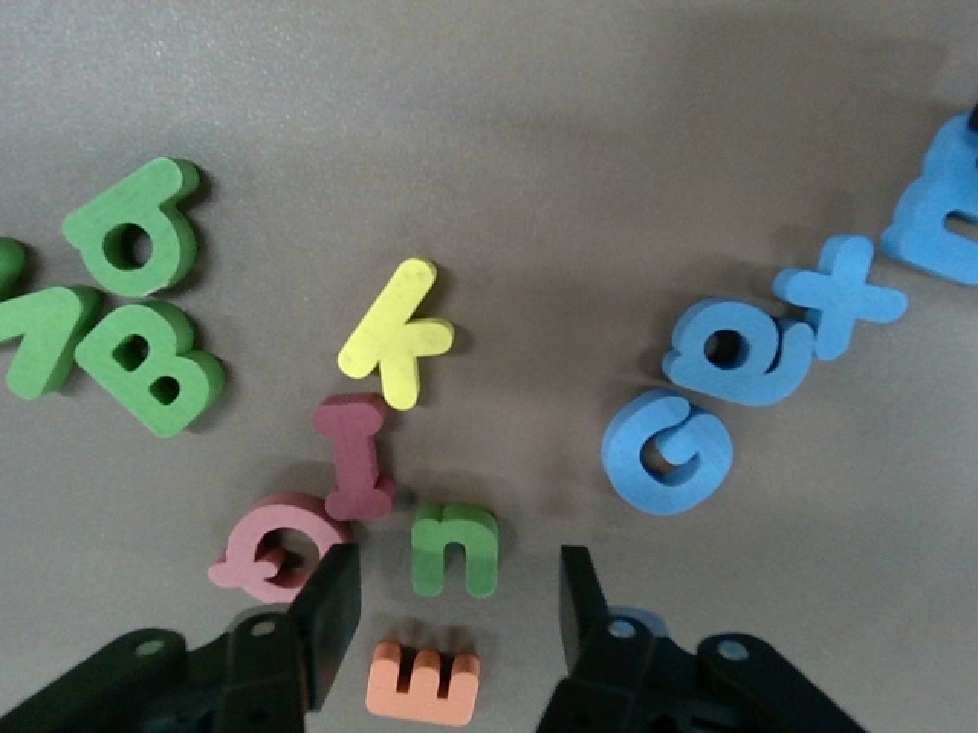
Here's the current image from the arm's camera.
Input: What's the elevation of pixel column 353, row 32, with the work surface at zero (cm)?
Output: 0.0
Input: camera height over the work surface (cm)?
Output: 14.7
